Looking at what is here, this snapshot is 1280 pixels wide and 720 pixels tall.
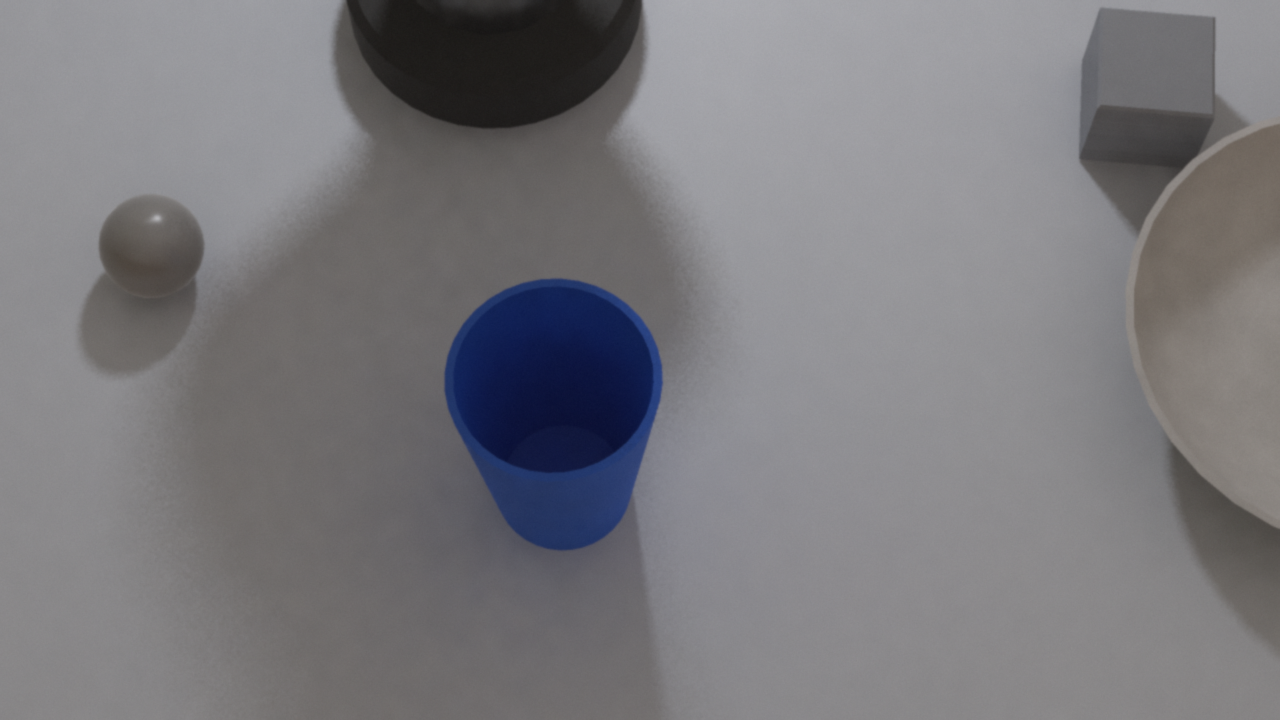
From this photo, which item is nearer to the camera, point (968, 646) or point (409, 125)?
point (968, 646)

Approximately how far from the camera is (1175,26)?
928mm

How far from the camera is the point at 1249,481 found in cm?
88.6

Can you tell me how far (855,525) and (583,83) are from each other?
20.5 centimetres

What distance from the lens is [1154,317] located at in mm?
905

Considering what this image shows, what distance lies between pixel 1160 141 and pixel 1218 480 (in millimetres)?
147

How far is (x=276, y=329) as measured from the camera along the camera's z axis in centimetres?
93.0

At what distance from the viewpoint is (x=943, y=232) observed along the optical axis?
0.945m

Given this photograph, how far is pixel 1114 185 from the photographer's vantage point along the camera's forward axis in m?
0.952

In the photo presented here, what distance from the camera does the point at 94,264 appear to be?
0.940 m

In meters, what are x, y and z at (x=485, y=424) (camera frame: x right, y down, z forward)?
(-0.055, 0.023, 0.863)

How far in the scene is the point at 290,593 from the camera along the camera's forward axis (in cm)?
89.0

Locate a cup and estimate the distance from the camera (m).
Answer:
(555, 406), 0.896 m

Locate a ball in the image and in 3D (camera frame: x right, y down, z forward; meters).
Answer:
(151, 245), at (-0.183, -0.043, 0.901)

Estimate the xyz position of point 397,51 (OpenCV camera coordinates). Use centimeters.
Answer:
(-9.4, -12.0, 93.6)

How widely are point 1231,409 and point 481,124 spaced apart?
31.0cm

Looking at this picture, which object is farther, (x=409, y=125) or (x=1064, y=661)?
(x=409, y=125)

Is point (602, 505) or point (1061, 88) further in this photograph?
point (1061, 88)

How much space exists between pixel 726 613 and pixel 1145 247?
20.7 centimetres
